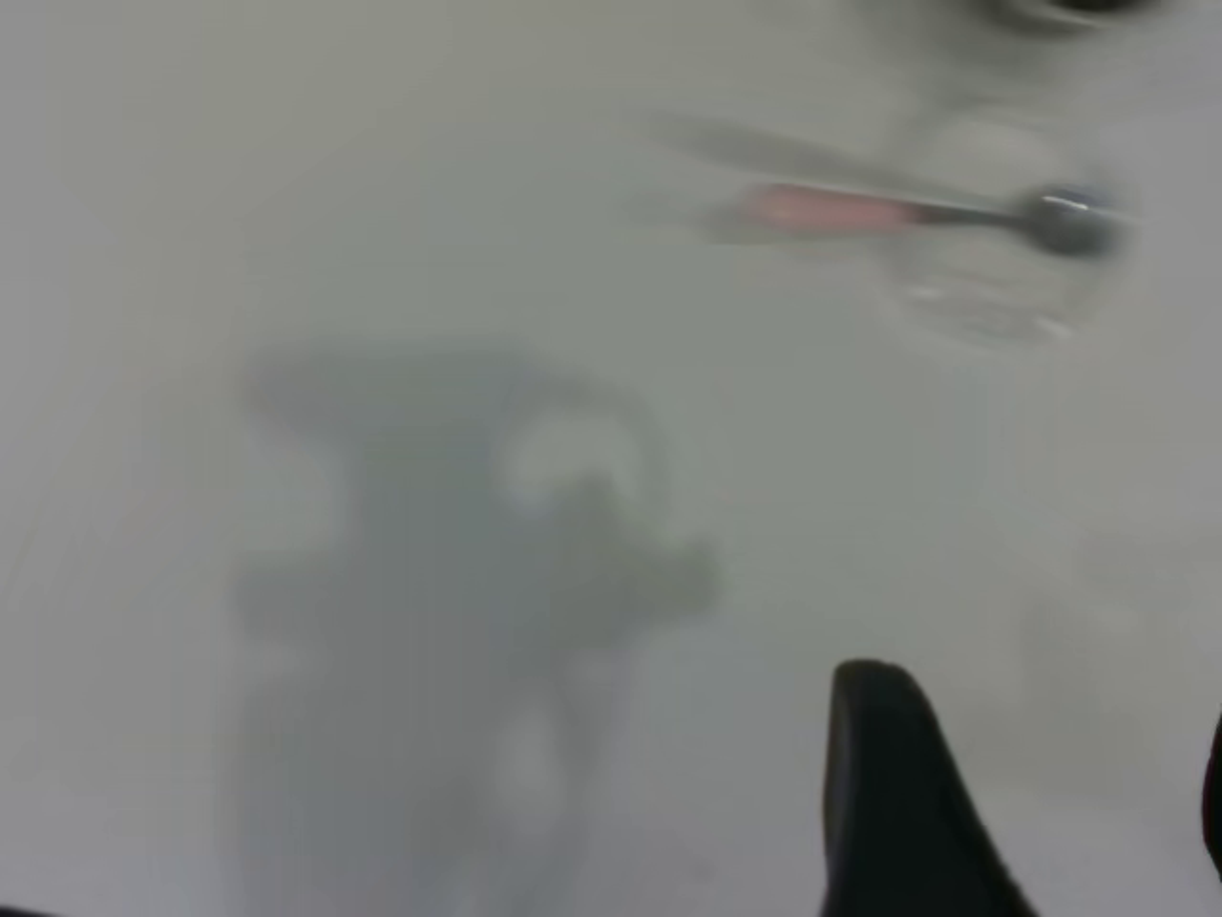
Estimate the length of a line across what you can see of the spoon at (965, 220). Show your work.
Real size ≈ 13.6 cm
Edge pixels: (747, 219), (1117, 221)
Size in the image = √((1117 - 747)² + (221 - 219)²) = 370 px
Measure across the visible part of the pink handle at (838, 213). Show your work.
Real size ≈ 6.1 cm
Edge pixels: (745, 204), (913, 221)
Size in the image = √((913 - 745)² + (221 - 204)²) = 169 px
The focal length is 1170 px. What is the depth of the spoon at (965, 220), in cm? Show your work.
Distance = focal length · real size / size in the image = 1170 · 13.6 / 370 = 43.0 cm
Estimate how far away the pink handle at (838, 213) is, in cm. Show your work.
Distance = focal length · real size / size in the image = 1170 · 6.1 / 169 = 42.2 cm
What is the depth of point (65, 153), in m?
0.393
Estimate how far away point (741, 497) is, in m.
0.418
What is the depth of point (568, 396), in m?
0.411
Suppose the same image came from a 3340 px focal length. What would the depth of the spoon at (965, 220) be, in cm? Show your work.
Distance = focal length · real size / size in the image = 3340 · 13.6 / 370 = 122.8 cm
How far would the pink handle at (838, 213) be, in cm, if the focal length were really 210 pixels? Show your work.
Distance = focal length · real size / size in the image = 210 · 6.1 / 169 = 7.6 cm
